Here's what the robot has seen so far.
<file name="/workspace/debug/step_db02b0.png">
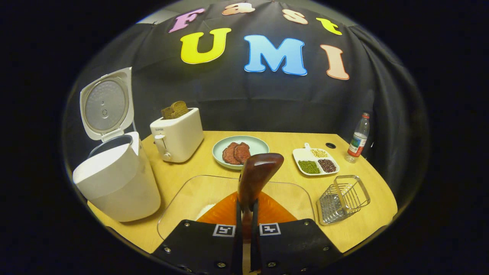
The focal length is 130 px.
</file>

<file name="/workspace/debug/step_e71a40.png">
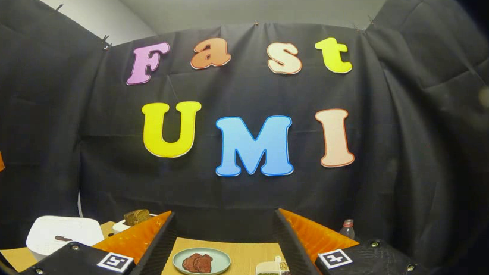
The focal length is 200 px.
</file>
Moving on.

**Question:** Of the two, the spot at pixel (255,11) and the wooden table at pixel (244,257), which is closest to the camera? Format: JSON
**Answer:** {"result": "wooden table at pixel (244,257)"}

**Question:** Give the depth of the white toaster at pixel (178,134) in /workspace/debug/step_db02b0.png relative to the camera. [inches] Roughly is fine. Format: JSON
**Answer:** {"result_in": 13}

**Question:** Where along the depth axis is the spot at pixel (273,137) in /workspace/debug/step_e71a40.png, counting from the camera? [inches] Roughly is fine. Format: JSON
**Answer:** {"result_in": 34}

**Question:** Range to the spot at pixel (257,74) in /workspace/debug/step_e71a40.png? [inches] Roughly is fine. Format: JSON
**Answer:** {"result_in": 37}

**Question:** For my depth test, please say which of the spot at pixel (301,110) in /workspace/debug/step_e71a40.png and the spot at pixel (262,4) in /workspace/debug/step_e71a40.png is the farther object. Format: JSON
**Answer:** {"result": "spot at pixel (262,4) in /workspace/debug/step_e71a40.png"}

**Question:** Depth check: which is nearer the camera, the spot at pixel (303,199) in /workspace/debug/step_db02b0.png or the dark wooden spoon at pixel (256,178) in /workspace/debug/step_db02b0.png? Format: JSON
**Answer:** {"result": "dark wooden spoon at pixel (256,178) in /workspace/debug/step_db02b0.png"}

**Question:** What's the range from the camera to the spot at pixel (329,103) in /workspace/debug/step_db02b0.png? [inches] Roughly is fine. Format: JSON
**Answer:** {"result_in": 23}

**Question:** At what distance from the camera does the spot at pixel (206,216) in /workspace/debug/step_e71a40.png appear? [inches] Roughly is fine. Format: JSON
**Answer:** {"result_in": 32}

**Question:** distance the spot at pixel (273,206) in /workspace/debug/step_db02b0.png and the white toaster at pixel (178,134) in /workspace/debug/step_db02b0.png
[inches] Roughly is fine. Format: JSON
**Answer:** {"result_in": 14}

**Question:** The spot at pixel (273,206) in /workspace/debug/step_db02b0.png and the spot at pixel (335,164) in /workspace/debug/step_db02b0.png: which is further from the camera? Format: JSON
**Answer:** {"result": "spot at pixel (335,164) in /workspace/debug/step_db02b0.png"}

